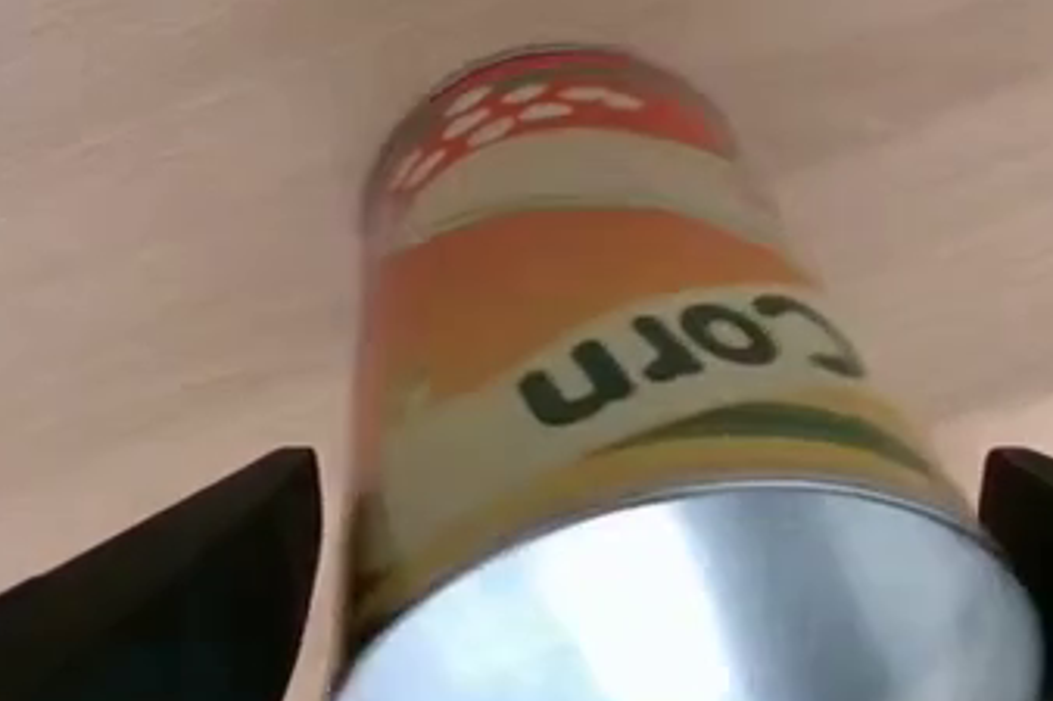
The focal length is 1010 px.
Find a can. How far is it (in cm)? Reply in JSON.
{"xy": [693, 658], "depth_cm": 8.6}
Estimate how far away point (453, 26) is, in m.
0.153
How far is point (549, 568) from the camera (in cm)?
7.8
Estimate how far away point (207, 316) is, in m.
0.174
